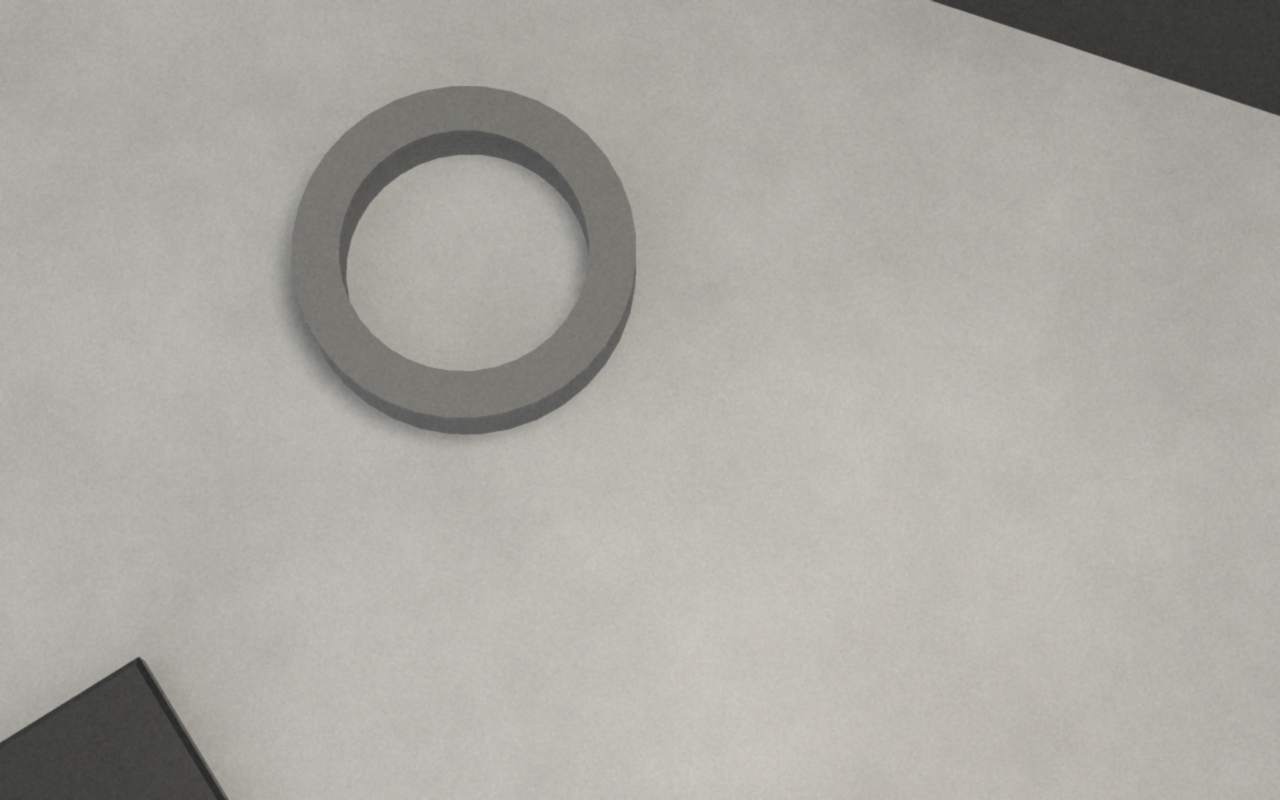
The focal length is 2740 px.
**depth of the roll of tape
Use cm. Return JSON.**
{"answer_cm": 84.3}

**Quick check: the roll of tape wider than 5 cm? Return JSON.**
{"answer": true}

